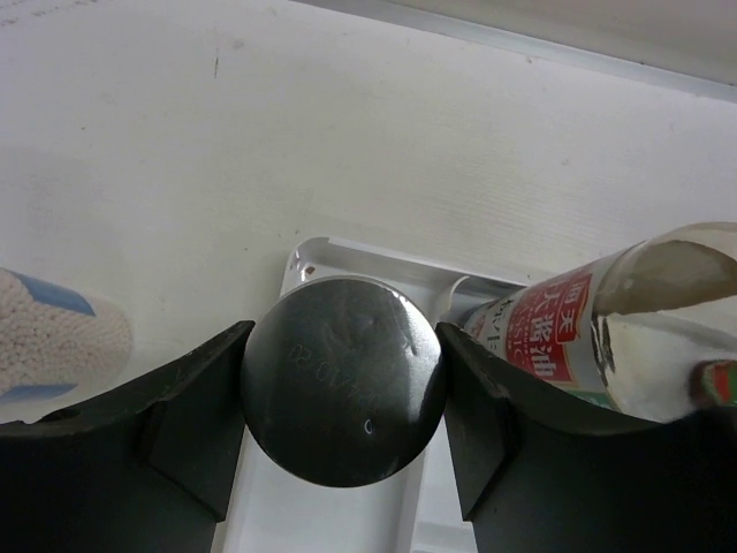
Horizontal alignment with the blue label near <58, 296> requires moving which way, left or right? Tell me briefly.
That's left.

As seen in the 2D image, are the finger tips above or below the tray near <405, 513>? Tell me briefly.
The finger tips appear above the tray near <405, 513> in the 2D image.

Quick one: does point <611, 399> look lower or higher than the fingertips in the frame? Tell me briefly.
In the frame, point <611, 399> appears lower than the fingertips.

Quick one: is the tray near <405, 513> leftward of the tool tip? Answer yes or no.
No

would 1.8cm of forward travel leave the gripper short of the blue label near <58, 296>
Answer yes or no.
Yes

